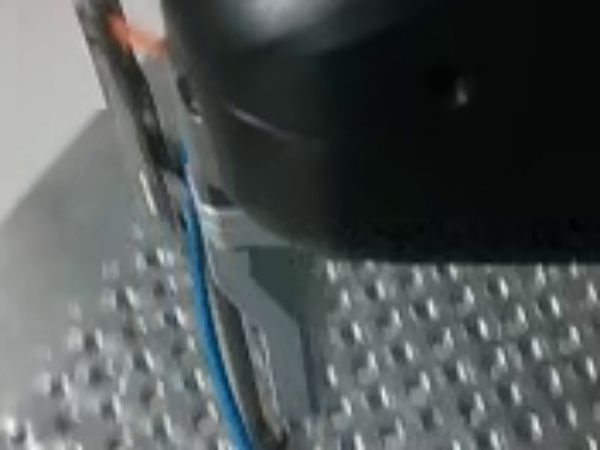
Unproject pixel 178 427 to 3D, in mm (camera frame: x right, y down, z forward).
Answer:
(-40, 67, 345)

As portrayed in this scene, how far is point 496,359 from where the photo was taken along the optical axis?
35.3 centimetres

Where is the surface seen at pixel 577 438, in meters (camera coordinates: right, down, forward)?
(0.091, 0.070, 0.329)

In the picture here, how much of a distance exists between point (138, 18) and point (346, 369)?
20.7 centimetres

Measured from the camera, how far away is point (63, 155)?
0.429 metres

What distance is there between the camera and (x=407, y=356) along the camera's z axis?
1.175 ft

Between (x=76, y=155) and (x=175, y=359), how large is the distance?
0.355ft

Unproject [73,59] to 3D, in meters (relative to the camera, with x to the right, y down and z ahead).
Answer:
(-0.095, -0.069, 0.465)

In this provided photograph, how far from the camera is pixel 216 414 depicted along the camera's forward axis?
1.140 feet

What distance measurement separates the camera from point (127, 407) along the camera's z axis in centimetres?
35.2

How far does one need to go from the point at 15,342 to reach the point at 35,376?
0.017 m

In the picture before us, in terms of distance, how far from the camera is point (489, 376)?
346 millimetres

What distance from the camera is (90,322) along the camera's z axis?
1.233 feet

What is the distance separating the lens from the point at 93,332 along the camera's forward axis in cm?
37.3

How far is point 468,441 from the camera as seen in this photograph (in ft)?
1.089
